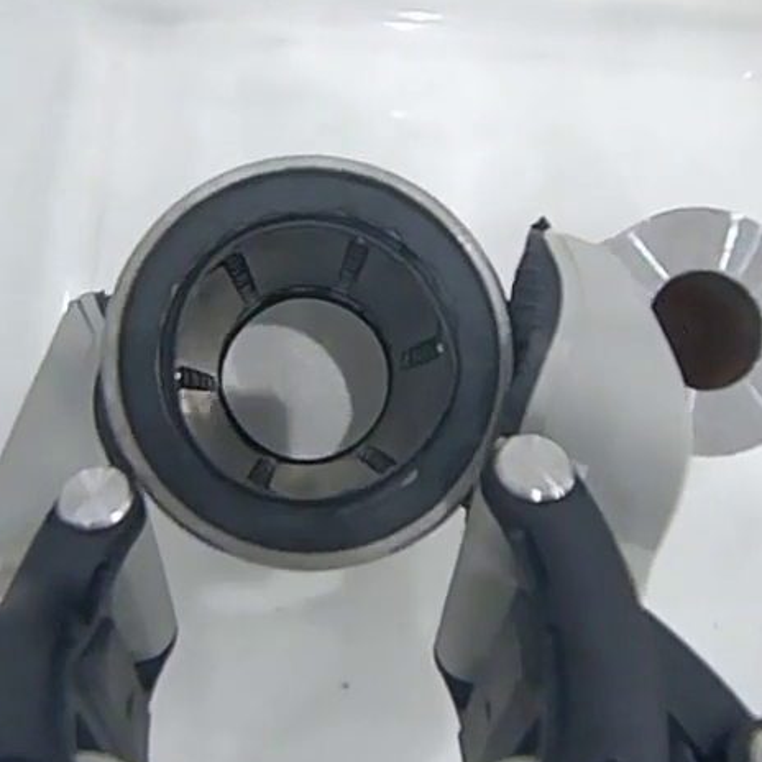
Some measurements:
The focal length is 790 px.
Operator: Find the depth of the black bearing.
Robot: Approximately 10.6 centimetres.
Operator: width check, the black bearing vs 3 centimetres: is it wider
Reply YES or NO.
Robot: YES.
